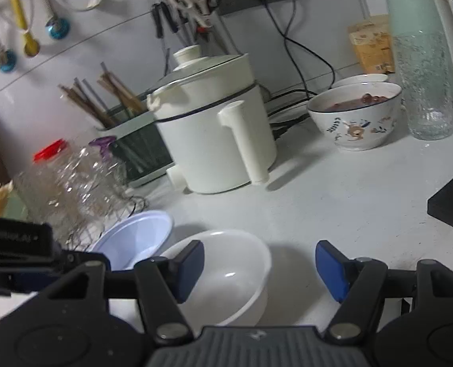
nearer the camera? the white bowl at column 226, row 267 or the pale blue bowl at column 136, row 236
white bowl

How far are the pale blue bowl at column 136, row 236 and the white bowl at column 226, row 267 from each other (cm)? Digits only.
15.9

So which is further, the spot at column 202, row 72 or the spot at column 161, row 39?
spot at column 161, row 39

